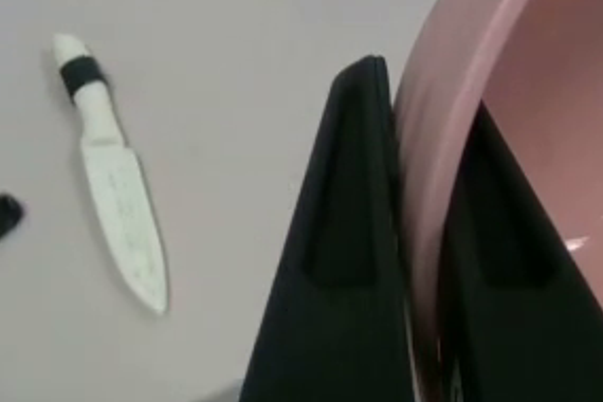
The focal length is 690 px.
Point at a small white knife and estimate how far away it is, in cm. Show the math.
Pixel: (119, 185)
Opposite edges: (85, 181), (140, 165)
Span in the image = √((140 − 85)² + (181 − 165)²) = 57 px
Physical span ≈ 2.9 cm
Distance = focal length × physical span ÷ span in the image = 690 × 2.9 ÷ 57 = 35.1 cm
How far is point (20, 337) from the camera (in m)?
0.306
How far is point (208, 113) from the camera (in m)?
0.415
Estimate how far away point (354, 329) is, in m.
0.073
